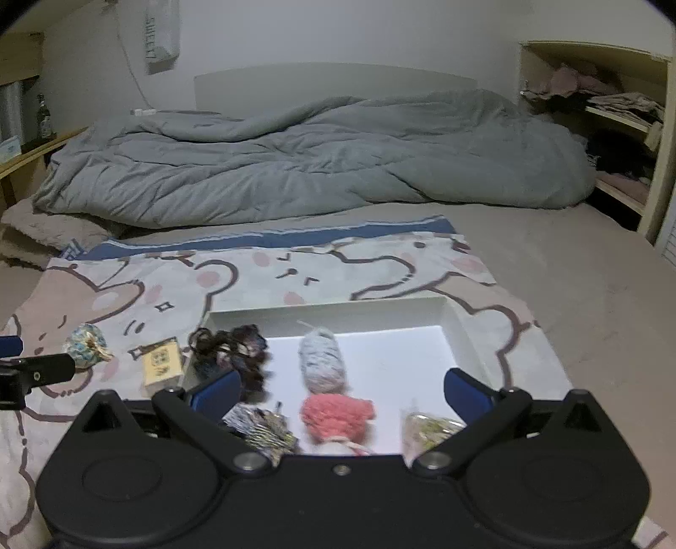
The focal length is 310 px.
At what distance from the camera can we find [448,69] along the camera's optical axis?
1.020 metres

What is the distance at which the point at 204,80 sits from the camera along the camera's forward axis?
93.5cm

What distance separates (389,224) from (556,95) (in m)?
0.961

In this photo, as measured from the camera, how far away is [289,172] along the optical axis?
2.447 feet

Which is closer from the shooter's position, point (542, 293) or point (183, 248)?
point (542, 293)

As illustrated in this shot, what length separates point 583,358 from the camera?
0.366m

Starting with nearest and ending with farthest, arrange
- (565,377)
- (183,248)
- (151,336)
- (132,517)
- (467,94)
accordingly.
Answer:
1. (132,517)
2. (565,377)
3. (151,336)
4. (183,248)
5. (467,94)

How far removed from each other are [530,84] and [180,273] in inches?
61.04

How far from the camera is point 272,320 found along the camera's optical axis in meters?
0.393

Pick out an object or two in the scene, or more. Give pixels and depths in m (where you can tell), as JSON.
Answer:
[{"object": "shallow white box", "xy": [459, 325], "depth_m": 0.360}, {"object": "bottle", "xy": [42, 113]}, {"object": "clear packet", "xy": [427, 429]}, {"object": "grey yarn ball", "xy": [322, 359], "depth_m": 0.325}]

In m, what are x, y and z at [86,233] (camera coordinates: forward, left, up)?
(0.611, 0.688, 0.156)

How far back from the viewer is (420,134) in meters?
0.906

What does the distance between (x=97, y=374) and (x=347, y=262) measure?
17.73 inches

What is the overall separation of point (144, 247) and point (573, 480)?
0.778 meters

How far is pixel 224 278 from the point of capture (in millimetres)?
515

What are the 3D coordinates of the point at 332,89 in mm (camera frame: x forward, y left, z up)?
(1024, 50, 779)

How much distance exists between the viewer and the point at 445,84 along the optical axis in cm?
104.8

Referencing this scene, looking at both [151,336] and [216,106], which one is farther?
[216,106]
